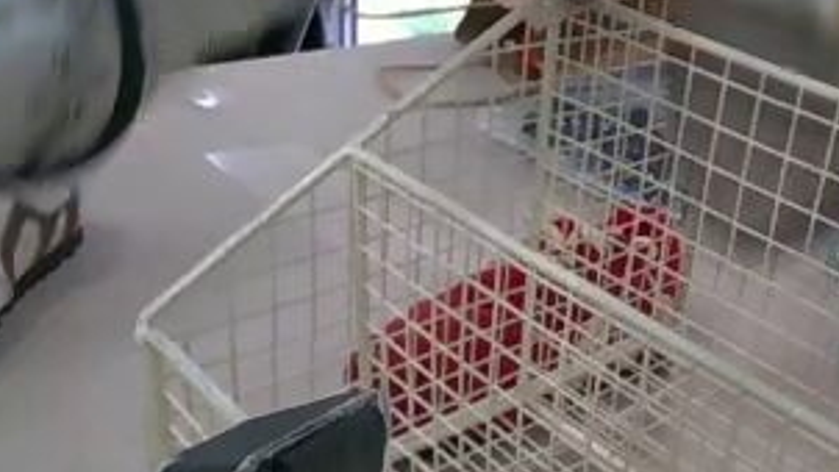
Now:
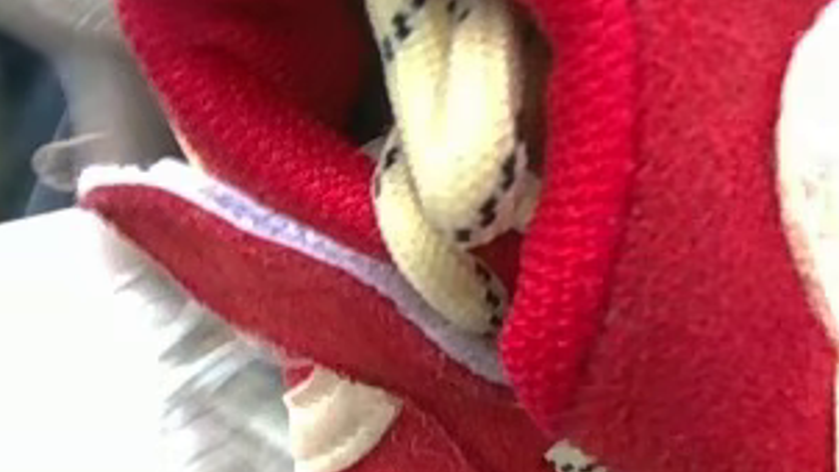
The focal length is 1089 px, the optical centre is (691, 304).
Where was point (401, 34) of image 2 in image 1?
moved
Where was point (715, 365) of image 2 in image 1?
moved
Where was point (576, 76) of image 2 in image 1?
moved
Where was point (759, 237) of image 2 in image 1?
moved
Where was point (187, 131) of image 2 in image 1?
moved
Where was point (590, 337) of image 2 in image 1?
moved
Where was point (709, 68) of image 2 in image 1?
moved
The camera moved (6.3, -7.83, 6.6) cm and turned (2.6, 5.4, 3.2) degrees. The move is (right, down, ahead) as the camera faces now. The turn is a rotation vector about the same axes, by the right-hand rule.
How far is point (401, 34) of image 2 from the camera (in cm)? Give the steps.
Match in image 1: it moved, so can't triangulate
Depth by eye ≈ 6.4 cm
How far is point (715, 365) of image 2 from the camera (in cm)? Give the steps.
Match in image 1: it moved, so can't triangulate
Depth by eye ≈ 6.2 cm
